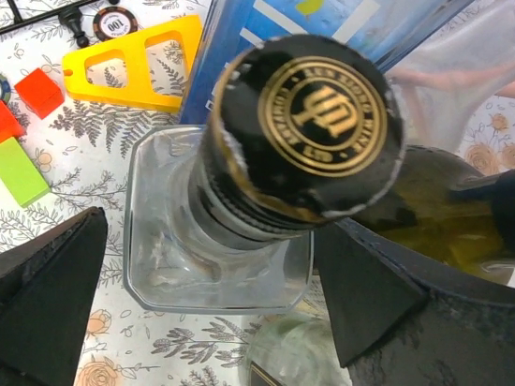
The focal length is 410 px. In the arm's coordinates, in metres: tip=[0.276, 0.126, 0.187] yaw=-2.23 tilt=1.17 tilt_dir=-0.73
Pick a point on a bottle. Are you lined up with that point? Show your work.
Bottle: pixel (240, 182)
Spot straight below the gripper: (207, 215)
Gap right in the image ≈ -0.009 m, after correcting for the viewing angle (in raw pixels, the point is right of the landing spot)
Gap up in the image ≈ -0.008 m, after correcting for the viewing angle (in raw pixels, the point is above the landing spot)
Image right, in the arm's axes = (cos(yaw), sin(yaw)) = (cos(-2.23), sin(-2.23)) = (-0.612, -0.790)
Image up, in the arm's axes = (-sin(yaw), cos(yaw)) = (0.790, -0.612)
Move = gap right × image right + gap up × image up = -0.009 × (-0.612, -0.790) + (-0.008) × (0.790, -0.612) = (-0.001, 0.012) m
Target = tip + move = (0.276, 0.126) + (-0.001, 0.012) = (0.275, 0.138) m
Length of the move = √((-0.001)² + 0.012²) = 0.012 m
Lined up (within 0.02 m)? 0.012 < 0.02, so yes
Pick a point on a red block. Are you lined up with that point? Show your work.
Red block: pixel (38, 91)
Spot straight below the gripper: (207, 215)
Gap right in the image ≈ -0.107 m
Gap up in the image ≈ 0.120 m
Image right, in the arm's axes = (cos(yaw), sin(yaw)) = (cos(-2.23), sin(-2.23)) = (-0.612, -0.790)
Image up, in the arm's axes = (-sin(yaw), cos(yaw)) = (0.790, -0.612)
Move = gap right × image right + gap up × image up = -0.107 × (-0.612, -0.790) + 0.120 × (0.790, -0.612) = (0.160, 0.011) m
Target = tip + move = (0.276, 0.126) + (0.160, 0.011) = (0.436, 0.137) m
Length of the move = √(0.160² + 0.011²) = 0.160 m
Lined up (within 0.02 m)? 0.160 ≥ 0.02, so no
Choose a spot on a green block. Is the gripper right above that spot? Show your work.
Green block: pixel (22, 179)
Spot straight below the gripper: (207, 215)
Gap right in the image ≈ -0.113 m
Gap up in the image ≈ 0.053 m
Image right, in the arm's axes = (cos(yaw), sin(yaw)) = (cos(-2.23), sin(-2.23)) = (-0.612, -0.790)
Image up, in the arm's axes = (-sin(yaw), cos(yaw)) = (0.790, -0.612)
Move = gap right × image right + gap up × image up = -0.113 × (-0.612, -0.790) + 0.053 × (0.790, -0.612) = (0.111, 0.057) m
Target = tip + move = (0.276, 0.126) + (0.111, 0.057) = (0.387, 0.183) m
Length of the move = √(0.111² + 0.057²) = 0.125 m
Lined up (within 0.02 m)? 0.125 ≥ 0.02, so no
